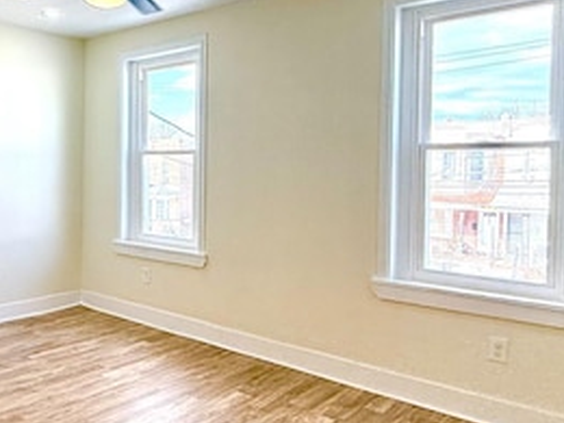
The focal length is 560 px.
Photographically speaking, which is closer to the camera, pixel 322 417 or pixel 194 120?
pixel 322 417

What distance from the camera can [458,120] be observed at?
344cm

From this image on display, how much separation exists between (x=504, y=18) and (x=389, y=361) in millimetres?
1997

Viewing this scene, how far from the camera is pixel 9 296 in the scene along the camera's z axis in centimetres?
438

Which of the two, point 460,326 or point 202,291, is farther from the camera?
point 202,291

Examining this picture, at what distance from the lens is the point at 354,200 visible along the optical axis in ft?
12.1

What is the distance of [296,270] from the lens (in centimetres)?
393

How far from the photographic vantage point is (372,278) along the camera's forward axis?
3638mm

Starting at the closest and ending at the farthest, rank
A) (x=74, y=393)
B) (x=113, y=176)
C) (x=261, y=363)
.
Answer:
1. (x=74, y=393)
2. (x=261, y=363)
3. (x=113, y=176)

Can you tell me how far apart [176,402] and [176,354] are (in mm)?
833

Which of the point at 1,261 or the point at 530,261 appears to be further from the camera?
the point at 1,261

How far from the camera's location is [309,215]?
152 inches

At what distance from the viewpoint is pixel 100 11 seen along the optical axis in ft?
13.0

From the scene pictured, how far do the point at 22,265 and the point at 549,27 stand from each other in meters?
4.00

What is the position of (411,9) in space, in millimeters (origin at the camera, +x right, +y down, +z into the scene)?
(679, -1170, 3491)

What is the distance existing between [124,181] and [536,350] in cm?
316

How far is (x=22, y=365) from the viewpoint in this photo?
3.42 m

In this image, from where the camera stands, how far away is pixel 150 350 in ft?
13.1

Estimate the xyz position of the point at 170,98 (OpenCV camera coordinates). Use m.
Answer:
(-0.97, -0.95, 4.59)

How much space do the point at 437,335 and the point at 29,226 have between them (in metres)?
3.22

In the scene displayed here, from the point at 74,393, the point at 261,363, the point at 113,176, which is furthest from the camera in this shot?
the point at 113,176

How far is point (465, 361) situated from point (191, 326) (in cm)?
192

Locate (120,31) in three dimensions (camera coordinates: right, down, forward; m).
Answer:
(-1.42, -1.57, 4.62)
